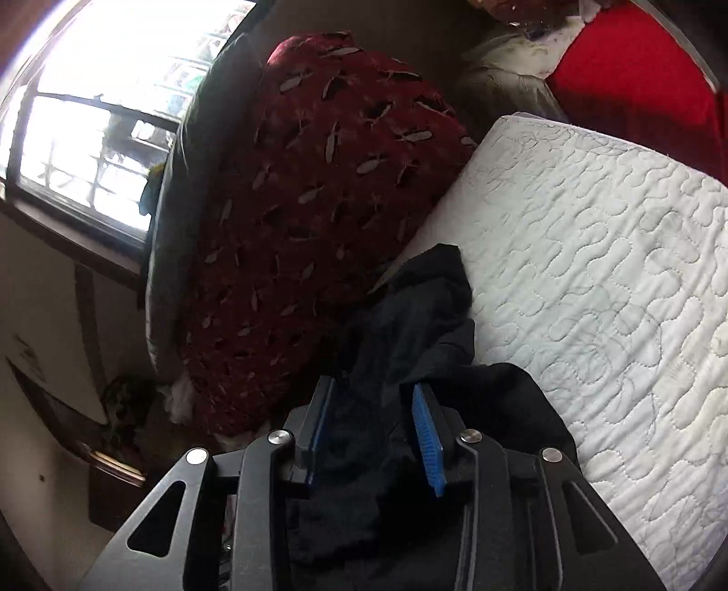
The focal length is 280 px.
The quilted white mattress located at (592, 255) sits 0.163 m from the camera.
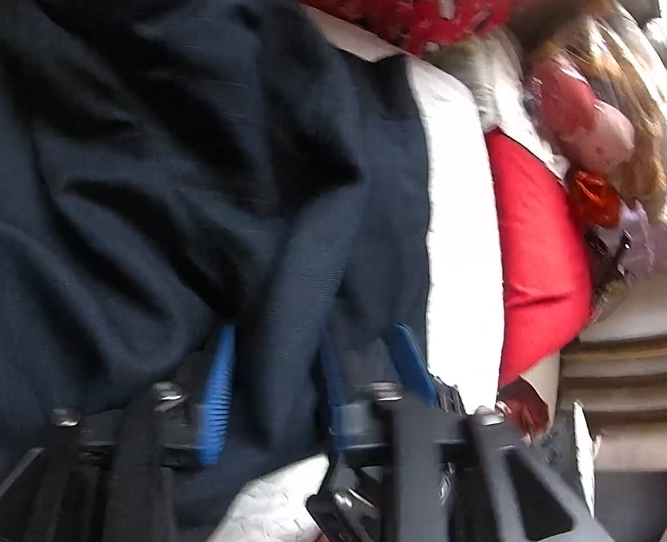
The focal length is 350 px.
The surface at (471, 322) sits 0.295 m from the camera.
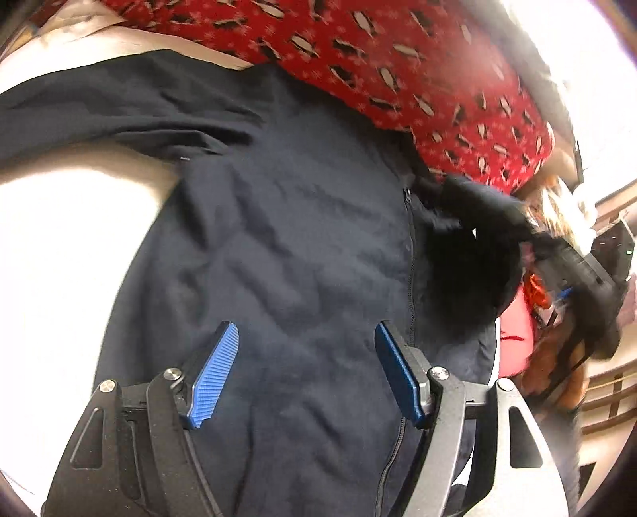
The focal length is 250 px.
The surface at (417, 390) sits 0.068 m from the camera.
